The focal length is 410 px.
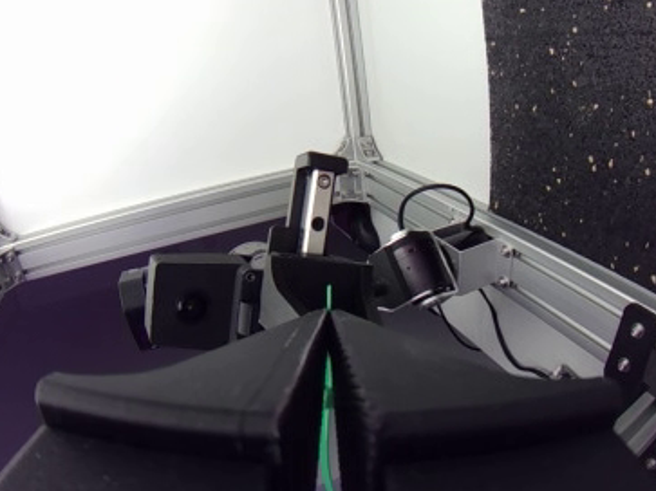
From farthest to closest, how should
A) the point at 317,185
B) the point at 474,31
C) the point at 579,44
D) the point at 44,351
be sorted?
the point at 44,351
the point at 474,31
the point at 579,44
the point at 317,185

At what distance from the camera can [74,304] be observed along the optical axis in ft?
8.188

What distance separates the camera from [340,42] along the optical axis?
67.8 cm

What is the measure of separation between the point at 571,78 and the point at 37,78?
2.544 feet

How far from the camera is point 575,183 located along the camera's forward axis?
1.095 feet

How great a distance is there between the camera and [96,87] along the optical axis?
23.07 inches

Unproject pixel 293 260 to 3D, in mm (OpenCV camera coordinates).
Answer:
(-15, 7, 174)

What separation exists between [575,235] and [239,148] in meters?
0.572

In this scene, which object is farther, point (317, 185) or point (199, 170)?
point (199, 170)

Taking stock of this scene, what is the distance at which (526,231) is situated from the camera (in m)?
0.416

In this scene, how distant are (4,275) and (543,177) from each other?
84.5 centimetres

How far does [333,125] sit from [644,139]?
23.28 inches

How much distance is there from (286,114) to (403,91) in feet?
0.759

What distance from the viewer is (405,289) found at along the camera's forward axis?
41.6 centimetres

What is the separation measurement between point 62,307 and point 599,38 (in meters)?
3.078

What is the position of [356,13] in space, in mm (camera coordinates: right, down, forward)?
(52, -417, 656)

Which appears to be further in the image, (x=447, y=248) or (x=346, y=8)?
(x=346, y=8)

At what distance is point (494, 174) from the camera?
446mm

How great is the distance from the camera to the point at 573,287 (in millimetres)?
344

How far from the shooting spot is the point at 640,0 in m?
0.200

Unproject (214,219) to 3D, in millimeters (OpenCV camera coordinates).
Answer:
(-201, -44, 706)

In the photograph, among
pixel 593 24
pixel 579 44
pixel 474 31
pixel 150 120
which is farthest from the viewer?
pixel 150 120

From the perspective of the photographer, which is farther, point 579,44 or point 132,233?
point 132,233
